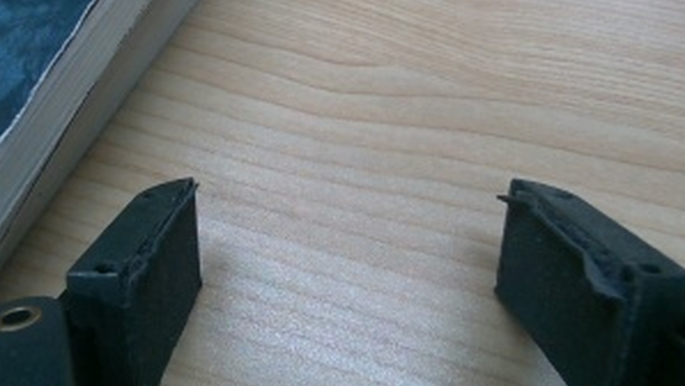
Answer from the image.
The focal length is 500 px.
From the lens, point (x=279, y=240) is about 11.0 cm away.
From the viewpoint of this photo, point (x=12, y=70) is 8.4 cm away.
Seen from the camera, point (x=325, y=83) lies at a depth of 13.2 cm.
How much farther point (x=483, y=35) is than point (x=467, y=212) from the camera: 2.8 cm.
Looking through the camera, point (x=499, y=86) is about 13.5 cm away.
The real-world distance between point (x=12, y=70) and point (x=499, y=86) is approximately 11.3 cm.
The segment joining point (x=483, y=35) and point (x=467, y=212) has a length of 5.8 cm.
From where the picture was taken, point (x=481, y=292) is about 10.7 cm away.
